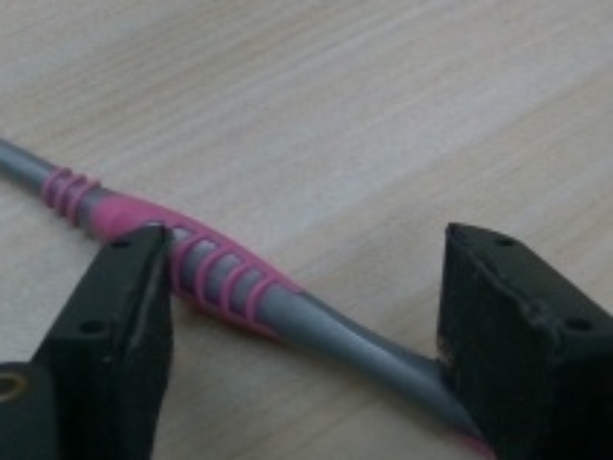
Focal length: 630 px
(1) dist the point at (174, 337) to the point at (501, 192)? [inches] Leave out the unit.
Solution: 2.7
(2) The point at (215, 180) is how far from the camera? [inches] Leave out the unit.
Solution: 4.8
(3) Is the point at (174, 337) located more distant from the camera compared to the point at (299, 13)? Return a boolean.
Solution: false
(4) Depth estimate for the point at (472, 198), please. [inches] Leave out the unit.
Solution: 4.9
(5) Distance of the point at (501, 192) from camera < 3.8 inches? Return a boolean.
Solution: false
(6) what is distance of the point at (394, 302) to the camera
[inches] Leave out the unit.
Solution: 4.6
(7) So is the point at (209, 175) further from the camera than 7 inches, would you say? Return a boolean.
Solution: false
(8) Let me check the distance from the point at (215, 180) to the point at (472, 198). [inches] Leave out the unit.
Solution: 2.0
